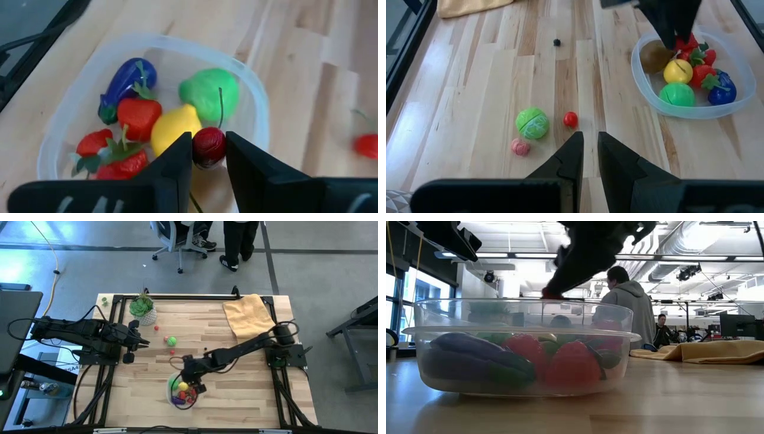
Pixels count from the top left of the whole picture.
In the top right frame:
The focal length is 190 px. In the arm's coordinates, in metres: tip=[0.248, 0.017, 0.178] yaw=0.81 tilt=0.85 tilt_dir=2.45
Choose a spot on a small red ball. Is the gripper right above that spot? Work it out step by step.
Small red ball: at (570, 119)
Where the gripper would land: (594, 184)
Gap right in the image ≈ -0.034 m
Gap up in the image ≈ 0.095 m
Image right, in the arm's axes = (cos(yaw), sin(yaw)) = (cos(0.81), sin(0.81)) = (0.689, 0.724)
Image up, in the arm's axes = (-sin(yaw), cos(yaw)) = (-0.724, 0.689)
Move = gap right · image right + gap up · image up = -0.034 · (0.689, 0.724) + 0.095 · (-0.724, 0.689) = (-0.092, 0.041) m
Goal = tip + move = (0.248, 0.017) + (-0.092, 0.041) = (0.156, 0.058) m
Length of the move = √((-0.092)² + 0.041²) = 0.101 m
Lined up (within 0.02 m)? 0.101 ≥ 0.02, so no
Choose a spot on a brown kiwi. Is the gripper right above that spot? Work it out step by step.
Brown kiwi: at (657, 54)
Where the gripper would land: (594, 184)
Gap right in the image ≈ 0.112 m
Gap up in the image ≈ 0.194 m
Image right, in the arm's axes = (cos(yaw), sin(yaw)) = (cos(0.81), sin(0.81)) = (0.689, 0.724)
Image up, in the arm's axes = (-sin(yaw), cos(yaw)) = (-0.724, 0.689)
Move = gap right · image right + gap up · image up = 0.112 · (0.689, 0.724) + 0.194 · (-0.724, 0.689) = (-0.063, 0.215) m
Goal = tip + move = (0.248, 0.017) + (-0.063, 0.215) = (0.185, 0.232) m
Length of the move = √((-0.063)² + 0.215²) = 0.224 m
Lined up (within 0.02 m)? 0.224 ≥ 0.02, so no
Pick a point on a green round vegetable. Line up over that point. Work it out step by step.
Green round vegetable: at (531, 123)
Where the gripper would land: (594, 184)
Gap right in the image ≈ -0.088 m
Gap up in the image ≈ 0.079 m
Image right, in the arm's axes = (cos(yaw), sin(yaw)) = (cos(0.81), sin(0.81)) = (0.689, 0.724)
Image up, in the arm's axes = (-sin(yaw), cos(yaw)) = (-0.724, 0.689)
Move = gap right · image right + gap up · image up = -0.088 · (0.689, 0.724) + 0.079 · (-0.724, 0.689) = (-0.118, -0.009) m
Goal = tip + move = (0.248, 0.017) + (-0.118, -0.009) = (0.130, 0.008) m
Length of the move = √((-0.118)² + (-0.009)²) = 0.118 m
Already lined up (within 0.02 m)? 0.118 ≥ 0.02, so no
